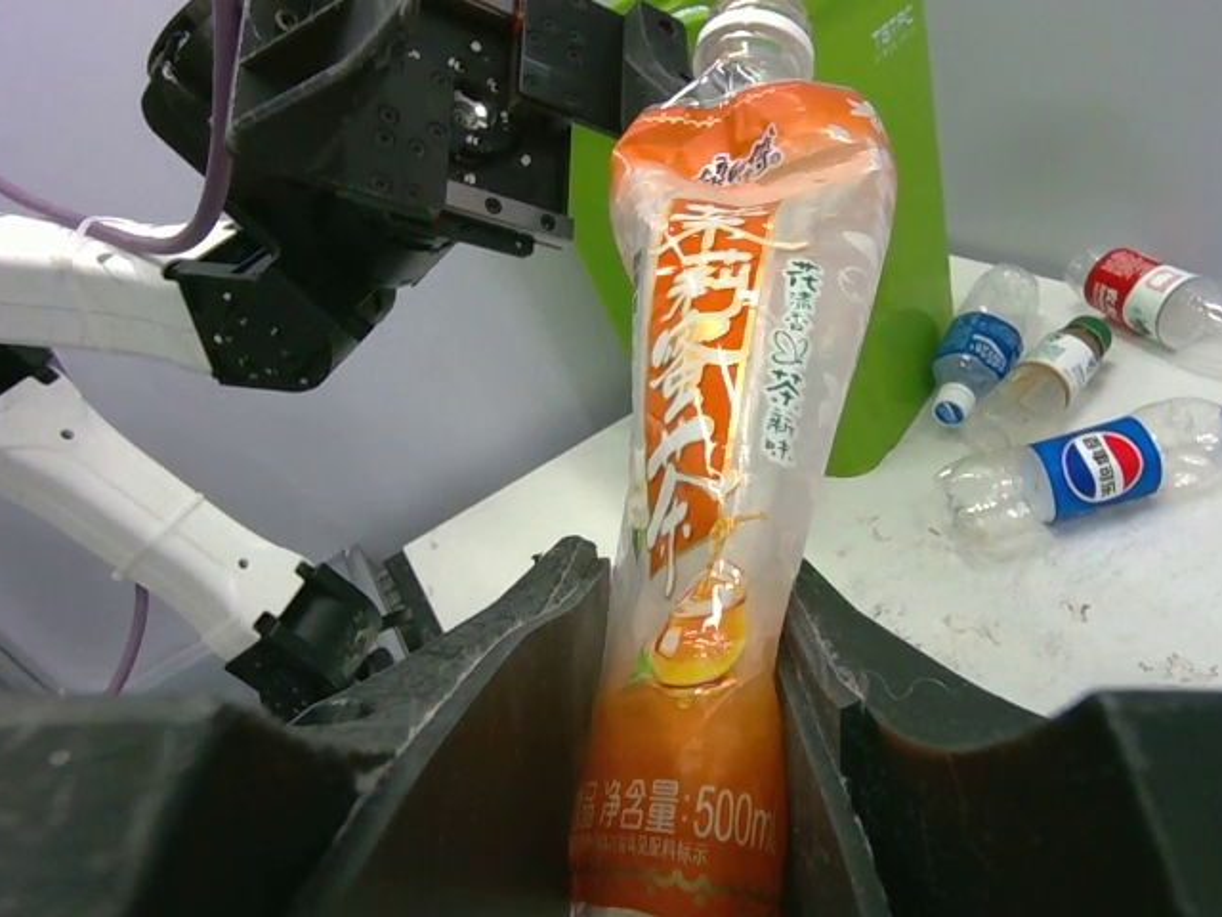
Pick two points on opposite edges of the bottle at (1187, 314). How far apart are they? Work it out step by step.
Actual size ≈ 6.1 cm
Edges: (1170, 350), (1205, 279)
Apparent size = √((1205 - 1170)² + (350 - 279)²) = 79 px
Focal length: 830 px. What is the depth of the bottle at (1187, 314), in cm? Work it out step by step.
Distance = focal length · actual size / apparent size = 830 · 6.1 / 79 = 64.1 cm
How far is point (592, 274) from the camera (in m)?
0.703
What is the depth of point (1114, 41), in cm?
68.8
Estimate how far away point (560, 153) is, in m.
0.290
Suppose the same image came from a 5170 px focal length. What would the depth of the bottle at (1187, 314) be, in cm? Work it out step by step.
Distance = focal length · actual size / apparent size = 5170 · 6.1 / 79 = 399.2 cm
